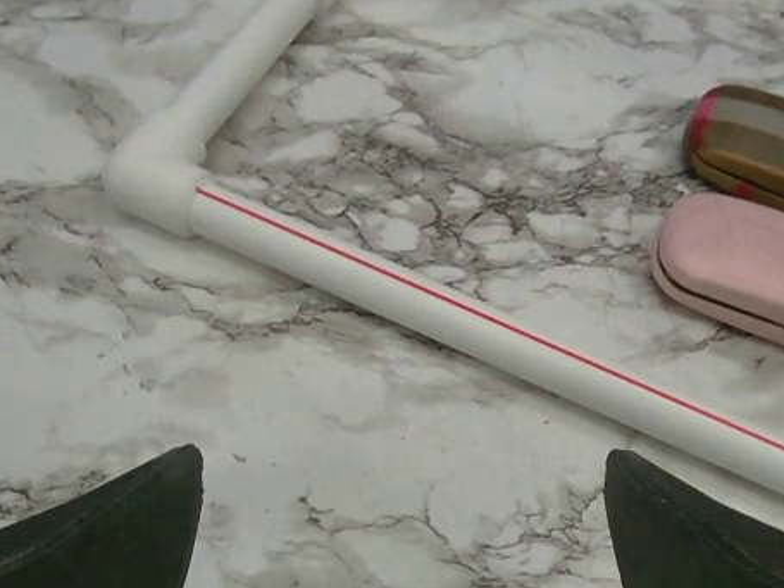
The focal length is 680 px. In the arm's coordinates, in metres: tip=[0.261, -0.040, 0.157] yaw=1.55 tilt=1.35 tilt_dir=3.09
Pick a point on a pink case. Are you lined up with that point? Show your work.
Pink case: pixel (777, 276)
Spot straight below the gripper: (369, 583)
Gap right in the image ≈ 0.193 m
Gap up in the image ≈ 0.144 m
Image right, in the arm's axes = (cos(yaw), sin(yaw)) = (cos(1.55), sin(1.55)) = (0.021, 1.000)
Image up, in the arm's axes = (-sin(yaw), cos(yaw)) = (-1.000, 0.021)
Move = gap right * image right + gap up * image up = 0.193 * (0.021, 1.000) + 0.144 * (-1.000, 0.021) = (-0.140, 0.196) m
Target = tip + move = (0.261, -0.040) + (-0.140, 0.196) = (0.121, 0.156) m
Length of the move = sqrt((-0.140)^2 + 0.196^2) = 0.241 m
Lined up (within 0.02 m)? 0.241 >= 0.02, so no
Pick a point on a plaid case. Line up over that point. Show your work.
Plaid case: pixel (765, 147)
Spot straight below the gripper: (369, 583)
Gap right in the image ≈ 0.204 m
Gap up in the image ≈ 0.228 m
Image right, in the arm's axes = (cos(yaw), sin(yaw)) = (cos(1.55), sin(1.55)) = (0.021, 1.000)
Image up, in the arm's axes = (-sin(yaw), cos(yaw)) = (-1.000, 0.021)
Move = gap right * image right + gap up * image up = 0.204 * (0.021, 1.000) + 0.228 * (-1.000, 0.021) = (-0.224, 0.209) m
Target = tip + move = (0.261, -0.040) + (-0.224, 0.209) = (0.037, 0.169) m
Length of the move = sqrt((-0.224)^2 + 0.209^2) = 0.306 m
Lined up before the move (within 0.02 m)? 0.306 >= 0.02, so no
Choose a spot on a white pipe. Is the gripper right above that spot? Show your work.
White pipe: pixel (157, 181)
Spot straight below the gripper: (369, 583)
Gap right in the image ≈ -0.107 m
Gap up in the image ≈ 0.169 m
Image right, in the arm's axes = (cos(yaw), sin(yaw)) = (cos(1.55), sin(1.55)) = (0.021, 1.000)
Image up, in the arm's axes = (-sin(yaw), cos(yaw)) = (-1.000, 0.021)
Move = gap right * image right + gap up * image up = -0.107 * (0.021, 1.000) + 0.169 * (-1.000, 0.021) = (-0.171, -0.103) m
Target = tip + move = (0.261, -0.040) + (-0.171, -0.103) = (0.090, -0.143) m
Length of the move = sqrt((-0.171)^2 + (-0.103)^2) = 0.200 m
Lined up (within 0.02 m)? 0.200 >= 0.02, so no
